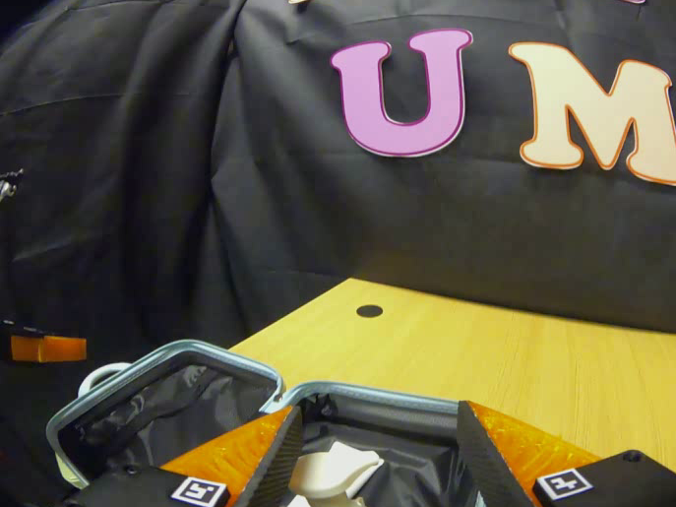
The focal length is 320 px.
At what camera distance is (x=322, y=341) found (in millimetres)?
564

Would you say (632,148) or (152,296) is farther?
(152,296)

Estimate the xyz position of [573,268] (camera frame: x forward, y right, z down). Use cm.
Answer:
(50.1, 46.7, 2.6)

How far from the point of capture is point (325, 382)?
325 millimetres

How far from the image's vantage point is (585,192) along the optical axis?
17.51 inches

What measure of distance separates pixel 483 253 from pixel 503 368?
0.279m

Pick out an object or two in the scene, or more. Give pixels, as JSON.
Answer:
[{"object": "open suitcase", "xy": [181, 404]}]

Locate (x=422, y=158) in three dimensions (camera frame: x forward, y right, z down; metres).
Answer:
(0.603, 0.168, -0.223)

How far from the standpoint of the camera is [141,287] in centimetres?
74.6

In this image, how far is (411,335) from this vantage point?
1.819ft

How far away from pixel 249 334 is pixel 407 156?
2.613 feet

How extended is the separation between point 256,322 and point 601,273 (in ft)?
3.242

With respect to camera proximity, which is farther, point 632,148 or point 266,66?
point 266,66

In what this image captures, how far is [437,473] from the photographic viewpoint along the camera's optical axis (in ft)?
0.761

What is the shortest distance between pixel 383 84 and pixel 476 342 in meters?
0.629

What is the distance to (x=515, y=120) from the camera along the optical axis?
1.566 ft

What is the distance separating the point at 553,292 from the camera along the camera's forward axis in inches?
21.26

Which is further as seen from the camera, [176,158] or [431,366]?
[176,158]
